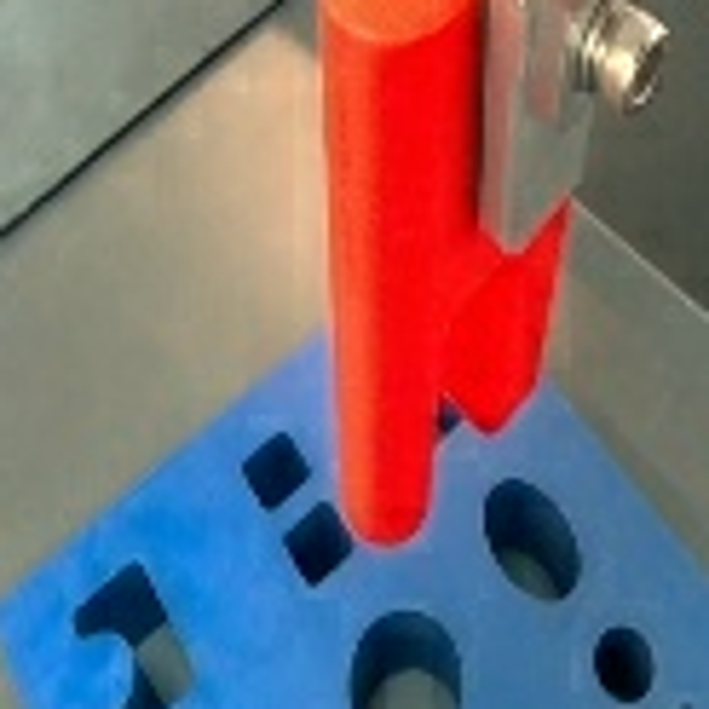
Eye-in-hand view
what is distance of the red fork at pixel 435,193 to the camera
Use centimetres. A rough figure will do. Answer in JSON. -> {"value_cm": 13}
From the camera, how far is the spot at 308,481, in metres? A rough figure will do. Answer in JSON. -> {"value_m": 0.38}
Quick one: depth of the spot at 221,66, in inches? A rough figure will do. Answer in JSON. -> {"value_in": 23}
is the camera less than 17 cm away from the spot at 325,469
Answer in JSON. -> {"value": false}
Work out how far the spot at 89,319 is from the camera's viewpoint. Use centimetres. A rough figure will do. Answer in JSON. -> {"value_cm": 49}
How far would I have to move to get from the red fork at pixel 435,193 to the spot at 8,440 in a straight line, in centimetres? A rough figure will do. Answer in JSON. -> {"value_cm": 39}
